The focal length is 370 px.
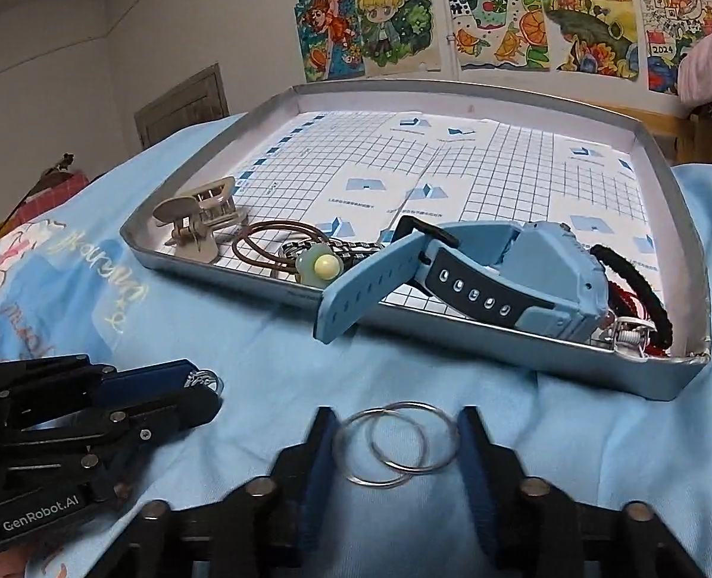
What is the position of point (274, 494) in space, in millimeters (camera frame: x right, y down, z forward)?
(-19, 45, 71)

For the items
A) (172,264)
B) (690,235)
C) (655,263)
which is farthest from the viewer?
(172,264)

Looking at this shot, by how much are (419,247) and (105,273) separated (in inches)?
9.74

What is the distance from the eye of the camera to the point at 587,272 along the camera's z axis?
109 mm

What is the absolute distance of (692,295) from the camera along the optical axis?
0.362 ft

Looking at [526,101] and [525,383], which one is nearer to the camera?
[525,383]

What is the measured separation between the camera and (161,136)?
1.759m

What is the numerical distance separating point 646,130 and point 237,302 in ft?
1.041

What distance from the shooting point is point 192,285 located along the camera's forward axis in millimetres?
204

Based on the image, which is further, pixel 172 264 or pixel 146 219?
pixel 146 219

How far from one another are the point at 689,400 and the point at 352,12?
1.276 meters

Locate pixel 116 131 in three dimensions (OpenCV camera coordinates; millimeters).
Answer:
(-1610, -1080, 1900)

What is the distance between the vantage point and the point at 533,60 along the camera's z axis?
0.766 meters

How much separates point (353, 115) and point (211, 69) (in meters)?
1.454

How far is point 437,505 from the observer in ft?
0.273

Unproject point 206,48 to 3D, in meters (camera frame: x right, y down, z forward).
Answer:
(-0.692, -1.087, 1.282)

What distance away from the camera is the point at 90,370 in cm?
13.9

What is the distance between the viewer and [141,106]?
171.9 centimetres

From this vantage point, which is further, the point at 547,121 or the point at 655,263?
the point at 547,121

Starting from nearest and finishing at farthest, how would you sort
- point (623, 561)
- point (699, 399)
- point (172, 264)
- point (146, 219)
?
point (623, 561) → point (699, 399) → point (172, 264) → point (146, 219)

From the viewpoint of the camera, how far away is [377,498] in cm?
8.8

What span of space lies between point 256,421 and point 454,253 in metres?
0.088

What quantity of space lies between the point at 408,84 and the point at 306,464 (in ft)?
1.081
